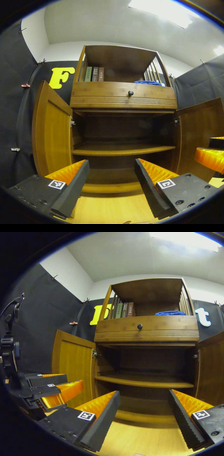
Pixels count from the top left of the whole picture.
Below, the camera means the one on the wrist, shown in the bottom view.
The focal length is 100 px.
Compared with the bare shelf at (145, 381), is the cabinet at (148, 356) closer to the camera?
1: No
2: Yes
1: No
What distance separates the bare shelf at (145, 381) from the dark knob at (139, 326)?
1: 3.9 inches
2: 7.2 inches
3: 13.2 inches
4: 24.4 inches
3: 13.2 inches
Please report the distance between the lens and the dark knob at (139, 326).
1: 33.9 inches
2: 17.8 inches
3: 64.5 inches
2: 17.8 inches
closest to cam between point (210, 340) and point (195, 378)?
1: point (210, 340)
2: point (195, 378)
1: point (210, 340)
